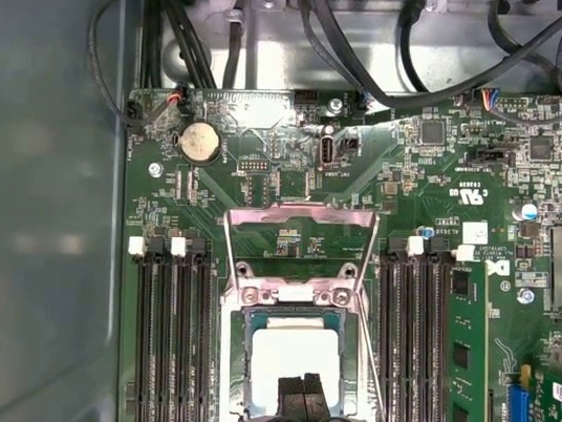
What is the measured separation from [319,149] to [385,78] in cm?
6.1

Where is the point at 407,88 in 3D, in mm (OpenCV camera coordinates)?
(71, -69, 238)

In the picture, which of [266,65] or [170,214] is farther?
[266,65]

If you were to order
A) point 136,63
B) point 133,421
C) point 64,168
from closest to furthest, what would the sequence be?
point 64,168
point 133,421
point 136,63

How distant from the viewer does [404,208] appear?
0.719 ft

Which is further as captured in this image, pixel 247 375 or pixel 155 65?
pixel 155 65

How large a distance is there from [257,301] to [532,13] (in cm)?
23.0

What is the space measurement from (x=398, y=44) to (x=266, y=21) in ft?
0.251

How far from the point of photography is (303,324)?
0.679 ft

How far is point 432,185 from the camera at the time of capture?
22.1cm

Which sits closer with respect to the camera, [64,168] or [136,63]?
[64,168]

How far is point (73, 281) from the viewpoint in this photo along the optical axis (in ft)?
0.552

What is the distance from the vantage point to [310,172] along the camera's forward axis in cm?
22.0

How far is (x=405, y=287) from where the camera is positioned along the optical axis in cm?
21.2

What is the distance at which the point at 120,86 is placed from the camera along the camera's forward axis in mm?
215

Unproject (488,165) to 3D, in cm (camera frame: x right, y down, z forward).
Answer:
(11.0, -2.4, 22.2)

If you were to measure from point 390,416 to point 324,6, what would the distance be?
7.57 inches

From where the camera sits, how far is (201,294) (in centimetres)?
21.0

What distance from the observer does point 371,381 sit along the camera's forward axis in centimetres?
20.9

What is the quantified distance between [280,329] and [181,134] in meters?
0.111

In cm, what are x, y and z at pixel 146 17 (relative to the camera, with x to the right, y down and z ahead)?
(-7.7, -11.1, 24.0)

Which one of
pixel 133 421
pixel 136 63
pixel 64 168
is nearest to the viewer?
pixel 64 168

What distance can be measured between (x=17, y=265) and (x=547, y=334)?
9.58 inches
